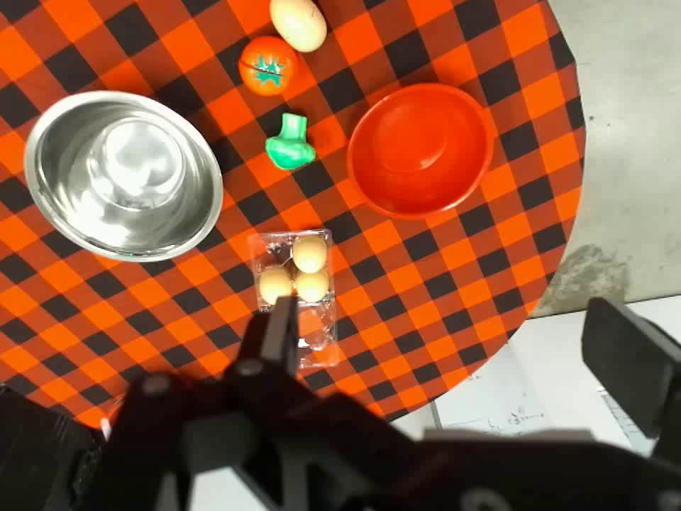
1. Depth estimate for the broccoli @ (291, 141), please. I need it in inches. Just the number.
22.2
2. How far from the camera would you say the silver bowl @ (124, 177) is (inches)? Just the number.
23.5
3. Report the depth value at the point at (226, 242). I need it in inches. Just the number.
26.5
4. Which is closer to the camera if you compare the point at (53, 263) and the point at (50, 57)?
point at (50, 57)
